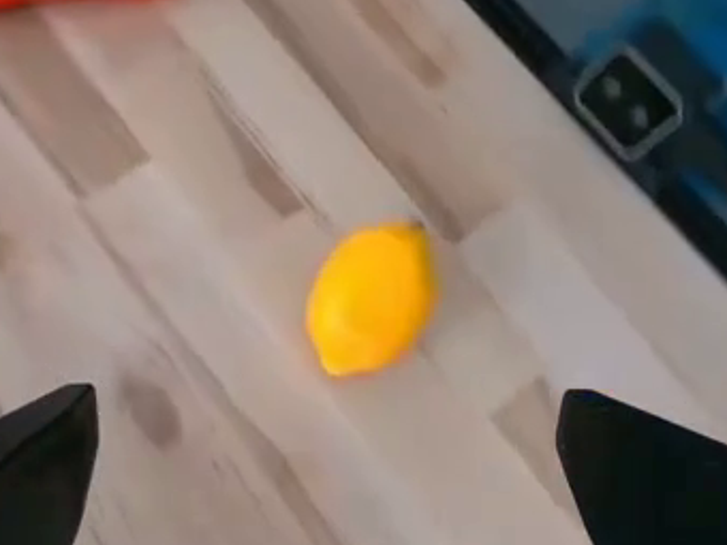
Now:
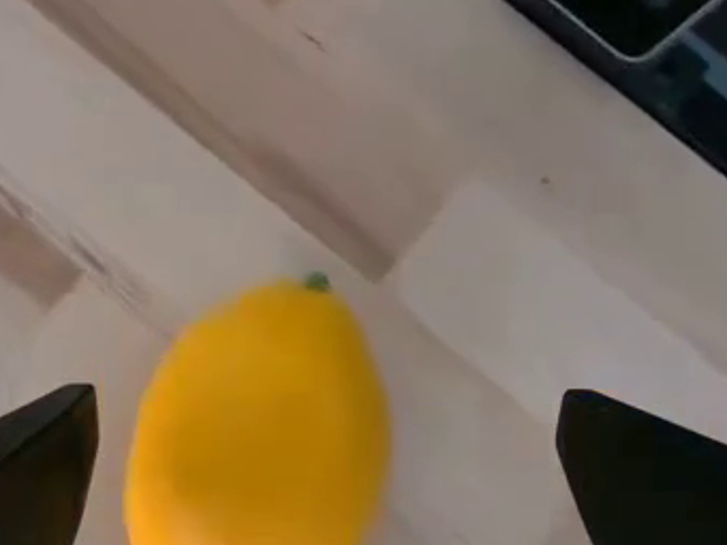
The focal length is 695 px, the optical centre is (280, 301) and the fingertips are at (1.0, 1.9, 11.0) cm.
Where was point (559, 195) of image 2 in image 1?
[567, 219]
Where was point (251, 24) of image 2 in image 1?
[413, 97]
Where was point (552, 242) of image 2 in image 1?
[558, 244]
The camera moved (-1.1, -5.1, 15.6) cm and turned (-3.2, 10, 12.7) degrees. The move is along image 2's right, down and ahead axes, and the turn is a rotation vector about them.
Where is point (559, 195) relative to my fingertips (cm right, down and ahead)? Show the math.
In image 1: (567, 219)
Lens distortion: small
With the camera's turn undone = (567, 219) rotated by (3.2, -10, -12.7) degrees = (409, 139)
Parallax in x = 409 - 559 = -150 px
Pixels from centre = 409 - 280 = 129 px
Depth = (focal length × move right - pixels from centre × move ahead) / parallax = (695 × (-1.1) - 129 × 15.6) / (-150) = (-764.5 - 2012.4) / (-150) = -2776.9 / (-150) = 18.5 cm
Right of the camera = (x - centre x) × depth / focal length = (559 - 280) × 18.5 / 695 = 7.4 cm
Down from the camera = (y - centre y) × depth / focal length = (195 - 301) × 18.5 / 695 = -2.8 cm
Offset = (right, down, depth) - fingertips = (7.4, -2.8, 18.5) - (1.0, 1.9, 11.0) = (6.4, -4.7, 7.5) cm
Is that point where the fingertips would close? no
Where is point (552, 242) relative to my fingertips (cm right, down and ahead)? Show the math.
In image 1: (558, 244)
Lens distortion: small
With the camera's turn undone = (558, 244) rotated by (3.2, -10, -12.7) degrees = (405, 164)
Parallax in x = 405 - 552 = -147 px
Pixels from centre = 405 - 280 = 125 px
Depth = (focal length × move right - pixels from centre × move ahead) / parallax = (695 × (-1.1) - 125 × 15.6) / (-147) = (-764.5 - 1950) / (-147) = -2714.5 / (-147) = 18.5 cm
Right of the camera = (x - centre x) × depth / focal length = (552 - 280) × 18.5 / 695 = 7.2 cm
Down from the camera = (y - centre y) × depth / focal length = (242 - 301) × 18.5 / 695 = -1.6 cm
Offset = (right, down, depth) - fingertips = (7.2, -1.6, 18.5) - (1.0, 1.9, 11.0) = (6.2, -3.5, 7.5) cm
Is that point where the fingertips would close? no
